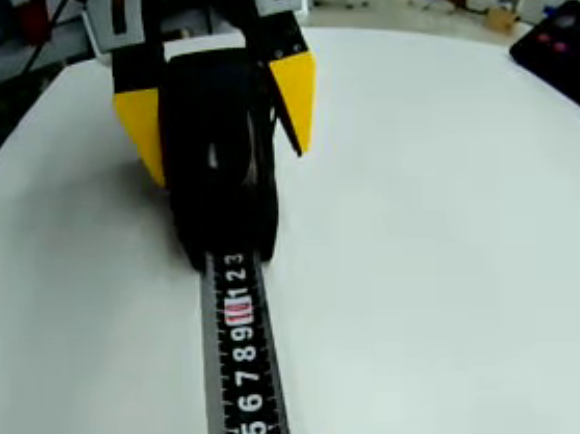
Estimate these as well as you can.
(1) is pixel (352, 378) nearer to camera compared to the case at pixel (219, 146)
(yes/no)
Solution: yes
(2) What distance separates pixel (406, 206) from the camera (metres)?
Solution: Pixel (406, 206) sits about 0.236 metres away.
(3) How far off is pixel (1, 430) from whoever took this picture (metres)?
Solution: Pixel (1, 430) sits about 0.133 metres away.
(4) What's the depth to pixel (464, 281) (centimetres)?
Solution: 19.1 centimetres, roughly.
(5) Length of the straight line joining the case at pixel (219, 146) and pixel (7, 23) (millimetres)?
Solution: Around 1446 millimetres.
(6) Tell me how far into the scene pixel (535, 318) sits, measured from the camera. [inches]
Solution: It's 6.8 inches away.
